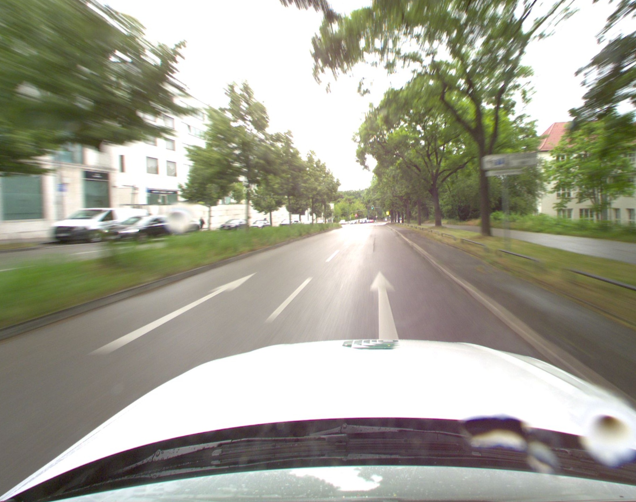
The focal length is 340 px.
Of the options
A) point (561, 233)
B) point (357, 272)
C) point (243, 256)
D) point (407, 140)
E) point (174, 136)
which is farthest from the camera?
point (407, 140)

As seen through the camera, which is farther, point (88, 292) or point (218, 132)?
point (218, 132)

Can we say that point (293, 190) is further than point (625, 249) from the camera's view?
Yes

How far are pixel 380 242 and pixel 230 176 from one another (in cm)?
782

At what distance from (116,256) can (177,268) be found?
4.75ft

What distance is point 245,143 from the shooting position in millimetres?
15435

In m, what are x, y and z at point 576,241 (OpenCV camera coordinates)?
(9.40, -0.29, 11.23)

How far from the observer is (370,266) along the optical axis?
30.8 feet

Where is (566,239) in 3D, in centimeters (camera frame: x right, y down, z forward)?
(949, -36, 1186)

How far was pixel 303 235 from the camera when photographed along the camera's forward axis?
23.6m

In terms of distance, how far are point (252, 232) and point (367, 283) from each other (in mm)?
10082

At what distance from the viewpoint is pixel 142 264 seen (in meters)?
8.74

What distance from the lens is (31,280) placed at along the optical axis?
266 inches

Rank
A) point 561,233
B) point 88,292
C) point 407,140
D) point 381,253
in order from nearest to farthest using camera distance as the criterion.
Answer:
point 88,292 → point 381,253 → point 561,233 → point 407,140

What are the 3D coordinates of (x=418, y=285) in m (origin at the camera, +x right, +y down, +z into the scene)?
(2.08, 0.69, 6.87)

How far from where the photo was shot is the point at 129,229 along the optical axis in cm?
1809

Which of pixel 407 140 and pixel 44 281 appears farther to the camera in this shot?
pixel 407 140

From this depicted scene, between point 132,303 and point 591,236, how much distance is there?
15388mm

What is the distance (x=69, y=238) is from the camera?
18928 millimetres

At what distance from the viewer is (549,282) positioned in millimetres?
5822

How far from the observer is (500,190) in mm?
28444

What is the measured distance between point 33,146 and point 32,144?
843 mm

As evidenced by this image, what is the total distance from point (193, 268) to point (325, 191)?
24150 mm
